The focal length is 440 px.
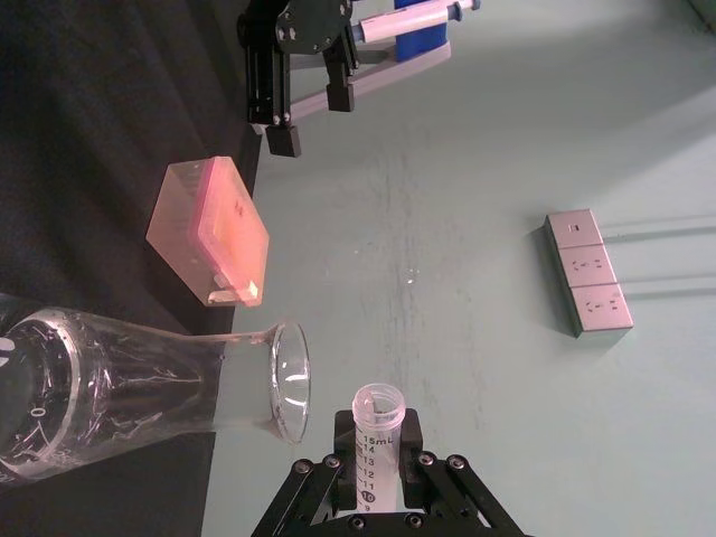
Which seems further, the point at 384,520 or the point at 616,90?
the point at 616,90

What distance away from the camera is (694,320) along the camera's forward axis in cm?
77.2

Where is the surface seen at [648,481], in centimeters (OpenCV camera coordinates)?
(43.8, 31.9, 65.5)

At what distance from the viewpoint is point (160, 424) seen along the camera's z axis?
15.1 cm

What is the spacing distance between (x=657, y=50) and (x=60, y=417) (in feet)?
4.767

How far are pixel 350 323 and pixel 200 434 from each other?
0.467m

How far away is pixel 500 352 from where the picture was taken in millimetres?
783

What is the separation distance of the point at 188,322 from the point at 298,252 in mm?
559

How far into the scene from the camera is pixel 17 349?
14.7cm

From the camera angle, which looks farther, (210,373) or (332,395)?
(332,395)

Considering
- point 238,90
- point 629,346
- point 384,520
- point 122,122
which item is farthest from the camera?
point 629,346

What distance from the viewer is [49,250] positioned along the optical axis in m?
0.243

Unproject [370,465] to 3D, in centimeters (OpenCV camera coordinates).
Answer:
(0.5, 6.6, 14.7)

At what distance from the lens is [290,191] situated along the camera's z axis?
103.5 centimetres

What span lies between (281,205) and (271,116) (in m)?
0.782

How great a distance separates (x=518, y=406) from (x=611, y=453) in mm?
149

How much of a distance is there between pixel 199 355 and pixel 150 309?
213mm

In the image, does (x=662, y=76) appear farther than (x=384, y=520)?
Yes

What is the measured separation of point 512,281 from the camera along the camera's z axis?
33.50 inches

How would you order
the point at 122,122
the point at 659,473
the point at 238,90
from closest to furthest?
1. the point at 122,122
2. the point at 238,90
3. the point at 659,473

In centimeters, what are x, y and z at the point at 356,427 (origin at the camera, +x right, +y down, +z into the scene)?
(0.0, 5.3, 14.6)

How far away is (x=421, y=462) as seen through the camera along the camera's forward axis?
13.7 cm

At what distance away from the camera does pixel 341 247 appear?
93.7 centimetres
